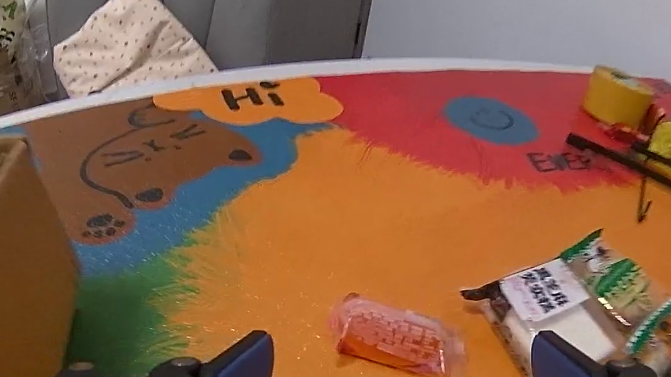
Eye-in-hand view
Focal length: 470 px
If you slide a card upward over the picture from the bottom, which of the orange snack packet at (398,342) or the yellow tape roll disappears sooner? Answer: the orange snack packet
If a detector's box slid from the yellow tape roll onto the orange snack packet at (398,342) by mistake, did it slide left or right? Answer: left
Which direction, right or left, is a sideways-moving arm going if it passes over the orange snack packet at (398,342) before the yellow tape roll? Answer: right
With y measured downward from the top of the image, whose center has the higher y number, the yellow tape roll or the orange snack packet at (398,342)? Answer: the orange snack packet
